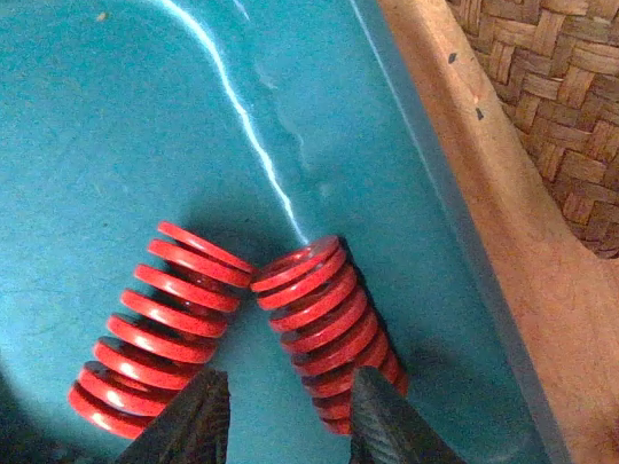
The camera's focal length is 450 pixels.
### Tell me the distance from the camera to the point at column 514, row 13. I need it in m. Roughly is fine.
0.14 m

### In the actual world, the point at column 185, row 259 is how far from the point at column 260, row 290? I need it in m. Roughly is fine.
0.02 m

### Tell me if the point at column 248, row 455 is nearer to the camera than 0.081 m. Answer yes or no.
no

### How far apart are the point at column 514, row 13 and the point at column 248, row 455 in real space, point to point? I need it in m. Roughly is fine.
0.16 m

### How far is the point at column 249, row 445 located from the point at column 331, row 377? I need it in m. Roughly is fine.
0.04 m

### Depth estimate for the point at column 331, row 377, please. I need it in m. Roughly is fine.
0.12 m

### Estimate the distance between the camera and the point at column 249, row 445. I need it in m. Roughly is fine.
0.14 m

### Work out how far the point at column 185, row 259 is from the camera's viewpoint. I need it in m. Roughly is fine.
0.11 m

